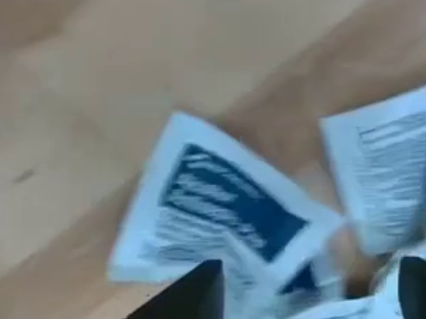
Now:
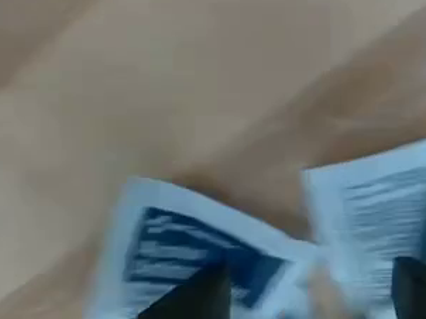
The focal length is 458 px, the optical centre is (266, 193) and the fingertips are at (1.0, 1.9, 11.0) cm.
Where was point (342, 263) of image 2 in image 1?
[359, 203]
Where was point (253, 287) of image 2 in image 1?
[275, 238]
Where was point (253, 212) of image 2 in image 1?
[277, 164]
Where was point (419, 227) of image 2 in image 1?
out of view
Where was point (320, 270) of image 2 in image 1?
[338, 211]
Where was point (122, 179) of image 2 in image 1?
[158, 123]
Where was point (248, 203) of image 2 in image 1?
[273, 143]
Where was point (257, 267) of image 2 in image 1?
[280, 220]
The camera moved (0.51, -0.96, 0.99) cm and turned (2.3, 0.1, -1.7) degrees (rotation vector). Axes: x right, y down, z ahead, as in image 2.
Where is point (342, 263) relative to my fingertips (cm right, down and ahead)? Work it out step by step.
Match in image 1: (359, 203)
Lens distortion: small
Without the rotation = (359, 203) rotated by (-2.3, -0.1, 1.7) degrees = (358, 224)
Shift in y = 224 - 263 = -39 px
Pixels from centre = 224 - 193 = 31 px
Depth = (focal length * move down - pixels from centre * move ahead) / shift = (458 * (-0.96) - 31 * 0.99) / (-39) = (-439.68 - 30.69) / (-39) = -470.37 / (-39) = 12.1 cm
Right of the camera = (x - centre x) * depth / focal length = (342 - 266) * 12.1 / 458 = 2.0 cm
Down from the camera = (y - centre y) * depth / focal length = (263 - 193) * 12.1 / 458 = 1.8 cm
From the fingertips = (right, down, depth) - fingertips = (2.0, 1.8, 12.1) - (1.0, 1.9, 11.0) = (1.0, -0.1, 1.1) cm
Between the fingers? maybe
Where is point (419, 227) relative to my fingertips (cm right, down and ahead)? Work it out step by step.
Match in image 1: out of view, so can't triangulate
Depth by eye: about 11.0 cm
Right of the camera = (x - centre x) * depth / focal length = (419 - 266) * 11.0 / 458 = 3.7 cm
Down from the camera = (y - centre y) * depth / focal length = (227 - 193) * 11.0 / 458 = 0.8 cm
From the fingertips = (right, down, depth) - fingertips = (3.7, 0.8, 11.0) - (1.0, 1.9, 11.0) = (2.7, -1.1, 0.0) cm
Between the fingers? maybe
